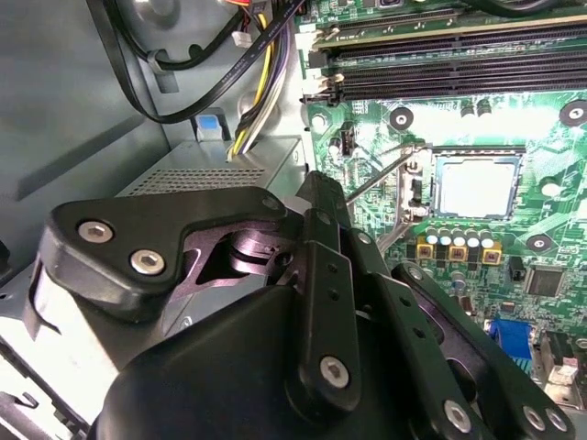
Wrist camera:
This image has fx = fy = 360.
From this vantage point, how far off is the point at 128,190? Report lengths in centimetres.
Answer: about 20.0 cm
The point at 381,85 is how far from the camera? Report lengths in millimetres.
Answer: about 173 mm
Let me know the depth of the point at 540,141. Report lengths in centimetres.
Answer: about 17.1 cm
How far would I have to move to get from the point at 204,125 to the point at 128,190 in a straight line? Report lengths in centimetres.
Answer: about 6.6 cm
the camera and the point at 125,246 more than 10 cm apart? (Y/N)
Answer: N
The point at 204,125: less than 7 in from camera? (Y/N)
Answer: N
